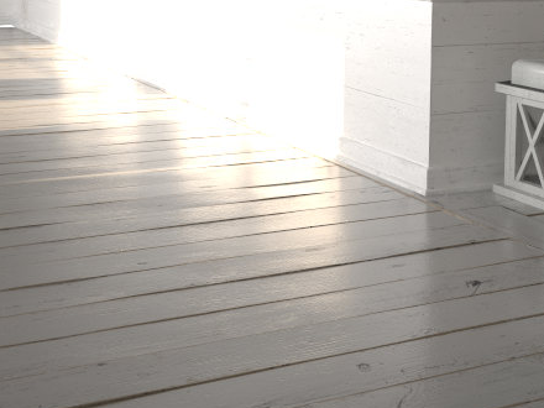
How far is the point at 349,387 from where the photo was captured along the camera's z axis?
186cm

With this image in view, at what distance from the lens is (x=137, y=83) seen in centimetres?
538

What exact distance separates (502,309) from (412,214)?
77 centimetres

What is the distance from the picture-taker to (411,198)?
3100 millimetres

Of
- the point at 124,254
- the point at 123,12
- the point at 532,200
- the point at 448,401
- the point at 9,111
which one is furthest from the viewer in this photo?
the point at 123,12

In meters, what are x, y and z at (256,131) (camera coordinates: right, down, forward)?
(-0.06, -0.27, 4.12)

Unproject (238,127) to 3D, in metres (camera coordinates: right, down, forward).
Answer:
(-0.13, -0.29, 4.20)

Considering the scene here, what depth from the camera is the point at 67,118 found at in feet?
14.5

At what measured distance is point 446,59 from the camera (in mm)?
3073

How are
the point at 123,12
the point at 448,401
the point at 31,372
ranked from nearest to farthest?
1. the point at 448,401
2. the point at 31,372
3. the point at 123,12

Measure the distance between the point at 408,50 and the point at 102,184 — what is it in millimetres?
974

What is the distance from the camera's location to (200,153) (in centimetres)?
372

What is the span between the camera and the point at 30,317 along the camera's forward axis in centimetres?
223

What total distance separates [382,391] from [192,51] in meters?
3.24

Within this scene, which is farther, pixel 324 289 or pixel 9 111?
pixel 9 111

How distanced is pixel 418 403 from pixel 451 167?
1442 mm

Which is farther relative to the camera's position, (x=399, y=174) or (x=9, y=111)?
(x=9, y=111)

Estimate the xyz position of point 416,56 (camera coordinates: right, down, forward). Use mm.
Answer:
(413, -422, 3125)

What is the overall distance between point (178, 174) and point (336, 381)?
162 centimetres

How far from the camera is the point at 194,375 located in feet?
6.32

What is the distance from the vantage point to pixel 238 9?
4348mm

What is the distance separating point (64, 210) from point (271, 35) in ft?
4.40

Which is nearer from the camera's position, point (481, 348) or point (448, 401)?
point (448, 401)
